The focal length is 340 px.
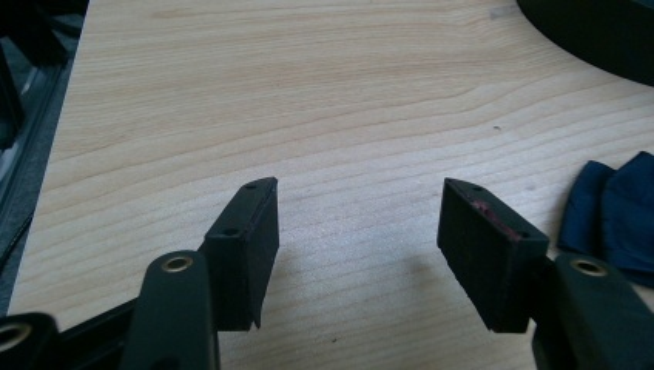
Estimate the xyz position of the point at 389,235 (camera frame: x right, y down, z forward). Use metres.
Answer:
(0.023, 0.018, 0.118)

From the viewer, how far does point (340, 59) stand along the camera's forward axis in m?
0.167

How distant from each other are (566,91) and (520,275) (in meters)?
0.132

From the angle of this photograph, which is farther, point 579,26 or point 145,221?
point 579,26

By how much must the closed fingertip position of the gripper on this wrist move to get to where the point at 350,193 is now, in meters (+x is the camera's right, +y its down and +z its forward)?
(-0.001, -0.003, 0.014)

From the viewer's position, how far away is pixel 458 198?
8.6 centimetres

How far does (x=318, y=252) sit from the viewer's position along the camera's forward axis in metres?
0.115

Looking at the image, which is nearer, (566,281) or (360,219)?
(566,281)

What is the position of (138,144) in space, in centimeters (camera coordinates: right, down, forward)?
(-7.8, -1.7, 13.8)

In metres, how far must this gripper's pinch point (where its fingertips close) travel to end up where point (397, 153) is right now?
0.036

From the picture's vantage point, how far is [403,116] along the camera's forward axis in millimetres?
147

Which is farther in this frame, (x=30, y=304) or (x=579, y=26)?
(x=579, y=26)

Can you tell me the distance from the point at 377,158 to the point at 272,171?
0.042 meters

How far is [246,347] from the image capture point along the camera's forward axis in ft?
0.326

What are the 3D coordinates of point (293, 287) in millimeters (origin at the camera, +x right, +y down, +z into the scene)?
(-10, 34, 109)

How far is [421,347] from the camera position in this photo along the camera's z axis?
10.0cm

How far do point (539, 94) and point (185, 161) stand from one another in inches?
6.32

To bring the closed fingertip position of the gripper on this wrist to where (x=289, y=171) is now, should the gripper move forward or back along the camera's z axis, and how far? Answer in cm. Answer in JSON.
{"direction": "forward", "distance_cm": 1.9}

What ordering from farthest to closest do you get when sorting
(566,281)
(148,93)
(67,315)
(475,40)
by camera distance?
(475,40) → (148,93) → (67,315) → (566,281)

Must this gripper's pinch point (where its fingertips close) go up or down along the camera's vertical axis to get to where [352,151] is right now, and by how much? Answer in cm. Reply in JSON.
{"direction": "up", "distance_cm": 2.0}

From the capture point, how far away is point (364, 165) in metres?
0.133

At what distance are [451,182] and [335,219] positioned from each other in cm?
4.5

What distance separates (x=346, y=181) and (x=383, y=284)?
0.041 meters

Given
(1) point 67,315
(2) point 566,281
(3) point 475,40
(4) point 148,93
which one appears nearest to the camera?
(2) point 566,281

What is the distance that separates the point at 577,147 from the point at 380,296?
0.351 ft

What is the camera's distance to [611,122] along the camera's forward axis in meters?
0.146

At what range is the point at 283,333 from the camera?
10.1cm
